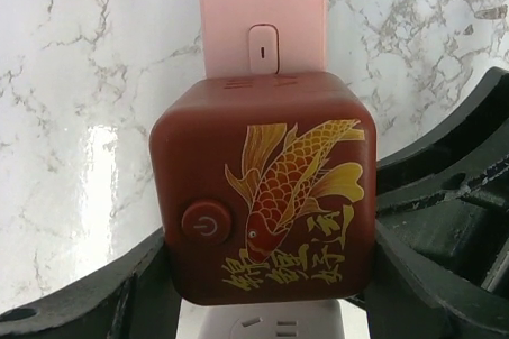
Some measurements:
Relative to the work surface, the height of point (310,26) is 11 cm.
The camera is 26 cm above the work surface.
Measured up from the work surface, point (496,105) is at 10 cm.
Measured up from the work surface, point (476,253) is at 13 cm.
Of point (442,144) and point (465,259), point (465,259) is higher.
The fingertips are 11 cm off the work surface.
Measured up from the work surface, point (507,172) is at 13 cm.
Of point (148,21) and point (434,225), point (434,225) is higher.
